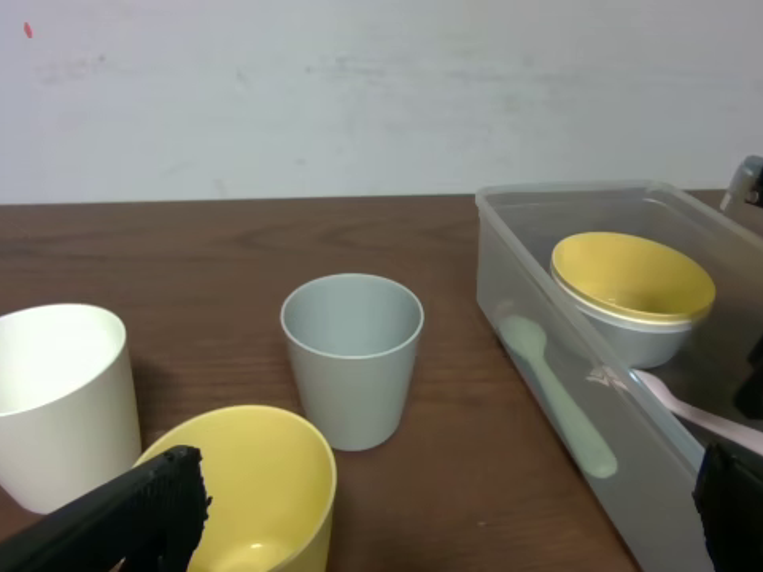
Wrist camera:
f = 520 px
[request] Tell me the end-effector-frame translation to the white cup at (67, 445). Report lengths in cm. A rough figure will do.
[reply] Move the gripper 17 centimetres left, 9 centimetres down and 10 centimetres forward.
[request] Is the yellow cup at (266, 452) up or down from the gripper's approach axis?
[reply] Go down.
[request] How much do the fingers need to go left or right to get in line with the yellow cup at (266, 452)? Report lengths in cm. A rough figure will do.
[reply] About 8 centimetres left.
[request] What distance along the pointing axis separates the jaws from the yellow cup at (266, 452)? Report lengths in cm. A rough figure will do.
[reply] Approximately 10 centimetres.
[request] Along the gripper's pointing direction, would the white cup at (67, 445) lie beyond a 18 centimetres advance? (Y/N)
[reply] N
